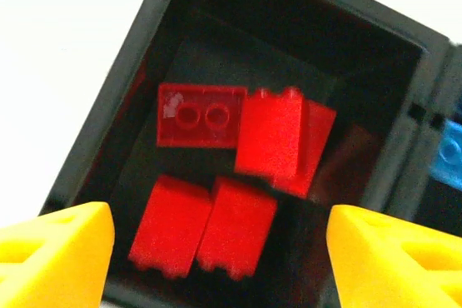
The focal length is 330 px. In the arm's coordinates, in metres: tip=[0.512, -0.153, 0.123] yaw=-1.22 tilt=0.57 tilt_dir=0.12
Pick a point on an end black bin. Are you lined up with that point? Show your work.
End black bin: pixel (118, 114)
Going straight down, the gripper lands at: (196, 175)
Error right in the picture ≈ -0.035 m
Error up in the picture ≈ 0.033 m
Picture right, in the arm's axes = (cos(yaw), sin(yaw)) = (cos(-1.22), sin(-1.22)) = (0.344, -0.939)
Picture up, in the arm's axes = (-sin(yaw), cos(yaw)) = (0.939, 0.344)
Move = error right × picture right + error up × picture up = -0.035 × (0.344, -0.939) + 0.033 × (0.939, 0.344) = (0.019, 0.044) m
Goal = tip + move = (0.512, -0.153) + (0.019, 0.044) = (0.531, -0.109) m
Distance to move = √(0.019² + 0.044²) = 0.048 m
Lined up (within 0.02 m)? 0.048 ≥ 0.02, so no
